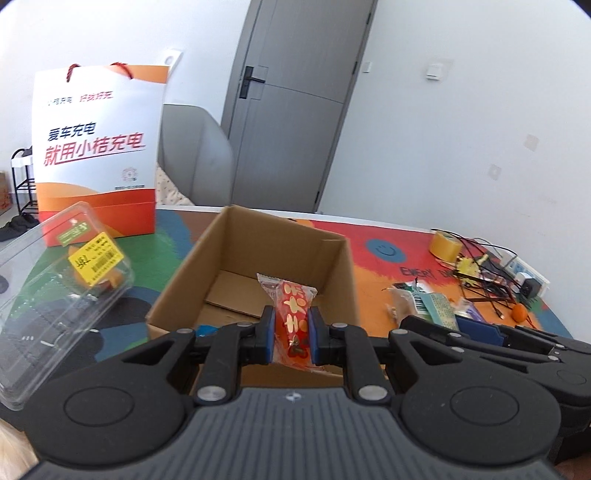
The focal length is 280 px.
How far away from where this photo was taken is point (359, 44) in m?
1.603

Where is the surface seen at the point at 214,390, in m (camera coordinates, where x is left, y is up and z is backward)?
(0.020, -0.036, -0.060)

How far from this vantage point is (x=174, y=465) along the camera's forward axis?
3.5cm

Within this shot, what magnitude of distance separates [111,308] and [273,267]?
0.714 feet

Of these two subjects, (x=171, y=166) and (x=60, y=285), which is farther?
(x=171, y=166)

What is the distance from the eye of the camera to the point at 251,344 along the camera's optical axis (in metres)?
0.098

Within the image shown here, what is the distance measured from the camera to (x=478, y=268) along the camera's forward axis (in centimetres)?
56.8

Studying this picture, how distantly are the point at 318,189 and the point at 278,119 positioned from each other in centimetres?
67.3

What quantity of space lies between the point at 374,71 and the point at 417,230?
55.68 inches

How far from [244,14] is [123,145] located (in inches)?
67.47

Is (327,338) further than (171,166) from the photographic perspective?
No

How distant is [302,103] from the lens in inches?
70.60

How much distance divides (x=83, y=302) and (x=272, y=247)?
236mm

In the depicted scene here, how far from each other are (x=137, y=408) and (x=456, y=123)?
1.329 metres

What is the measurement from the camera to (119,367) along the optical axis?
0.062m

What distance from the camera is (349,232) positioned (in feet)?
1.989

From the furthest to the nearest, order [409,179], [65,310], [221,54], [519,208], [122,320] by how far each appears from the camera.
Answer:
[221,54] → [409,179] → [519,208] → [122,320] → [65,310]

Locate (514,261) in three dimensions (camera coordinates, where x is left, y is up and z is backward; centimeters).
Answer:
(-66.9, -4.1, -62.8)

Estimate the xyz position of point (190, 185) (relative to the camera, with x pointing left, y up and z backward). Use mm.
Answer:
(363, 220, -916)

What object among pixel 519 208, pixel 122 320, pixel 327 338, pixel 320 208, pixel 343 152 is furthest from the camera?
pixel 320 208

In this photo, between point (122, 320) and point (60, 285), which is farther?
point (122, 320)

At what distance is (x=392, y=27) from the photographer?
1295 millimetres

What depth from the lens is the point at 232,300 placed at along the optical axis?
0.331 m
